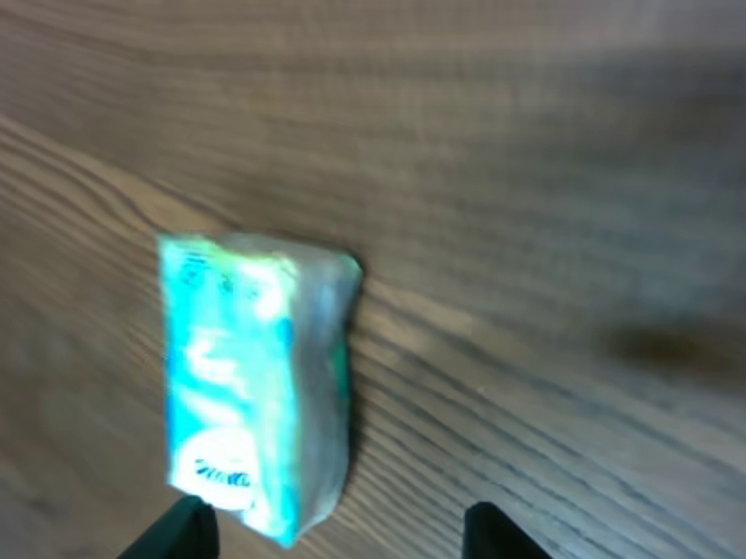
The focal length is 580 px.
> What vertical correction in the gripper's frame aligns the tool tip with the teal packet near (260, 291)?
Up 0.021 metres.
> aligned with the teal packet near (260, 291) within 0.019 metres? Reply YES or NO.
NO.
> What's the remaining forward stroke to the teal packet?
0.053 metres.
